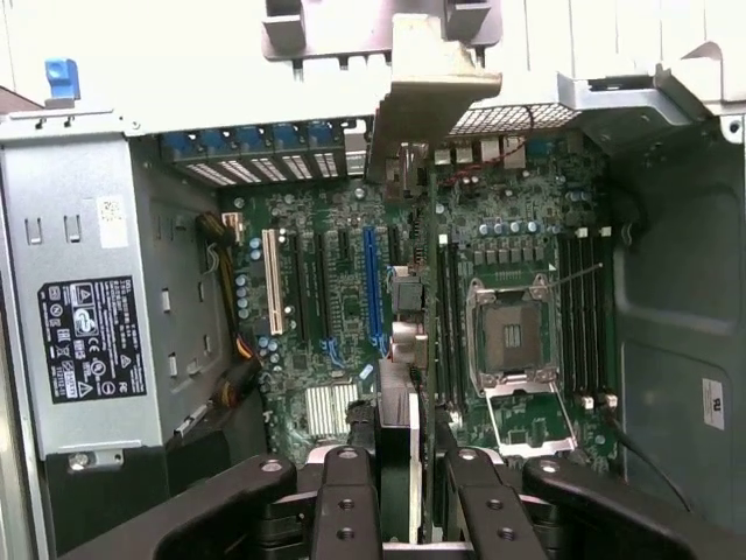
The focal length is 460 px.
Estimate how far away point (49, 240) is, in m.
0.237
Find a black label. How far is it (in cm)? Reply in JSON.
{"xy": [92, 337], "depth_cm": 24.1}
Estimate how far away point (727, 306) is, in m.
0.273
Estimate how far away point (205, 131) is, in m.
0.258
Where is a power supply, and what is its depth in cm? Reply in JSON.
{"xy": [82, 211], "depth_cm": 23.6}
